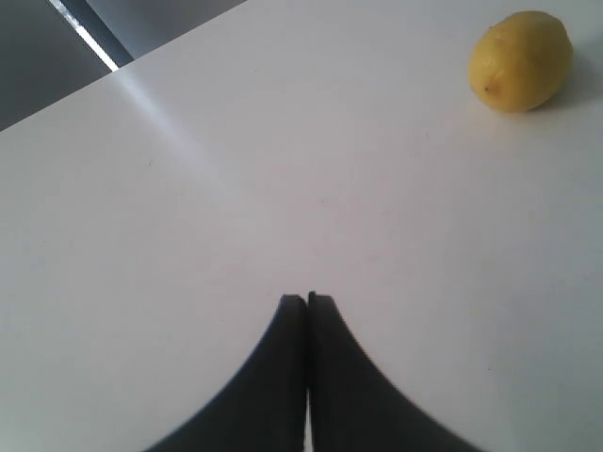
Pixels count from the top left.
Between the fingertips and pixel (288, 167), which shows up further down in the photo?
the fingertips
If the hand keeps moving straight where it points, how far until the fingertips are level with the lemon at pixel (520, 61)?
about 17.8 centimetres
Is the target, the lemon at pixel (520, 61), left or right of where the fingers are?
right
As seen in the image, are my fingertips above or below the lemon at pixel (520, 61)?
below
